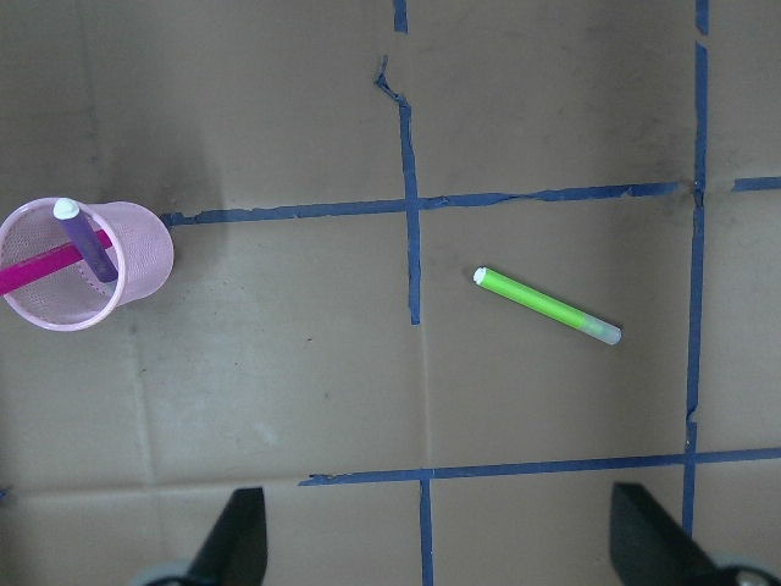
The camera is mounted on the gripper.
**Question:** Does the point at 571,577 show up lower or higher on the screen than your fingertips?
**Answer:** Lower

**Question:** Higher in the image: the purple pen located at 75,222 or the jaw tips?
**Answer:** The purple pen located at 75,222

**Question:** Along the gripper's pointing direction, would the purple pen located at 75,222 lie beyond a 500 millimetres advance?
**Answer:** No

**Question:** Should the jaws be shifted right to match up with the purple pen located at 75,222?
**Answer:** No

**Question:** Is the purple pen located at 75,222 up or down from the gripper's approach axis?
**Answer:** Up

